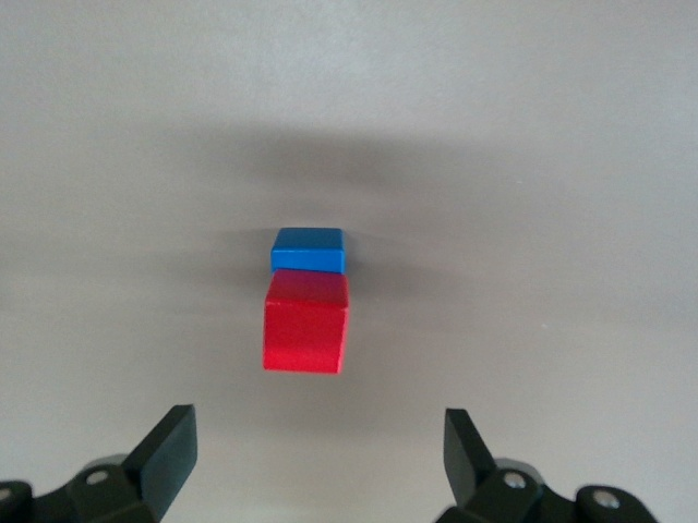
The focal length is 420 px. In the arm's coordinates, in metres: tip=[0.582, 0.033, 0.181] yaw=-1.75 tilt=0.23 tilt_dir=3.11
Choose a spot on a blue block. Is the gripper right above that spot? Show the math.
Blue block: pixel (301, 247)
Where the gripper would land: (326, 312)
Offset right in the picture ≈ -0.017 m
Offset up in the picture ≈ 0.023 m
Picture right, in the arm's axes = (cos(yaw), sin(yaw)) = (cos(-1.75), sin(-1.75)) = (-0.178, -0.984)
Picture up, in the arm's axes = (-sin(yaw), cos(yaw)) = (0.984, -0.178)
Move = offset right × picture right + offset up × picture up = -0.017 × (-0.178, -0.984) + 0.023 × (0.984, -0.178) = (0.026, 0.013) m
Target = tip + move = (0.582, 0.033) + (0.026, 0.013) = (0.608, 0.046) m
Distance to move = √(0.026² + 0.013²) = 0.029 m
Lined up (within 0.02 m)? 0.029 ≥ 0.02, so no
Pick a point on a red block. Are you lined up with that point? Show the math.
Red block: pixel (307, 305)
Where the gripper would land: (326, 312)
Offset right in the picture ≈ -0.011 m
Offset up in the picture ≈ 0.005 m
Picture right, in the arm's axes = (cos(yaw), sin(yaw)) = (cos(-1.75), sin(-1.75)) = (-0.178, -0.984)
Picture up, in the arm's axes = (-sin(yaw), cos(yaw)) = (0.984, -0.178)
Move = offset right × picture right + offset up × picture up = -0.011 × (-0.178, -0.984) + 0.005 × (0.984, -0.178) = (0.007, 0.010) m
Target = tip + move = (0.582, 0.033) + (0.007, 0.010) = (0.589, 0.043) m
Distance to move = √(0.007² + 0.010²) = 0.012 m
Lined up (within 0.02 m)? 0.012 < 0.02, so yes
